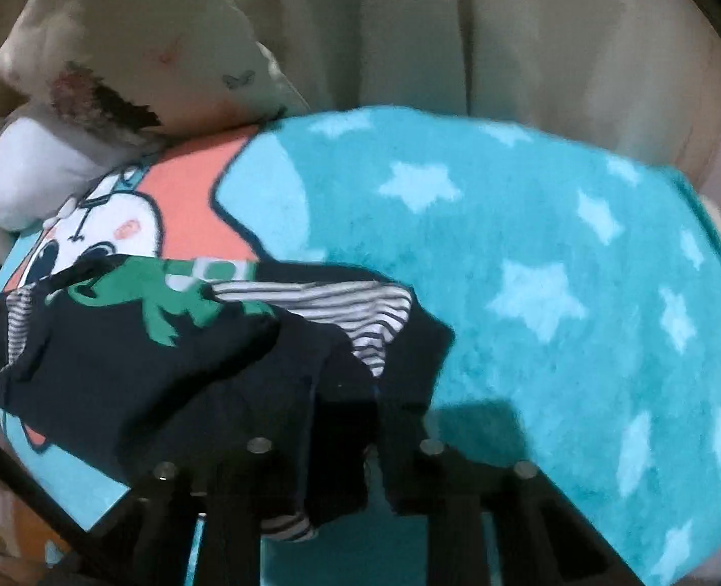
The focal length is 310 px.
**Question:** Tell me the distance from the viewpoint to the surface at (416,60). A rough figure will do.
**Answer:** 0.24 m

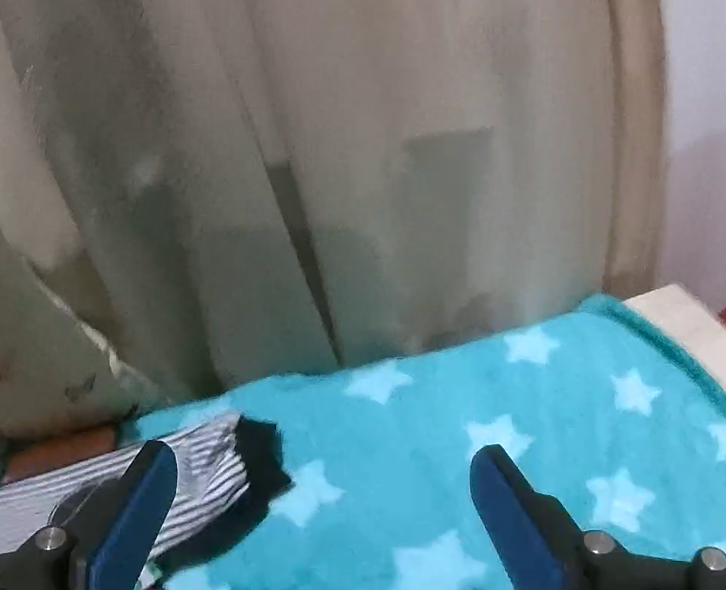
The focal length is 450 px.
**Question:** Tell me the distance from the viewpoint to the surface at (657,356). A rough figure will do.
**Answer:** 0.35 m

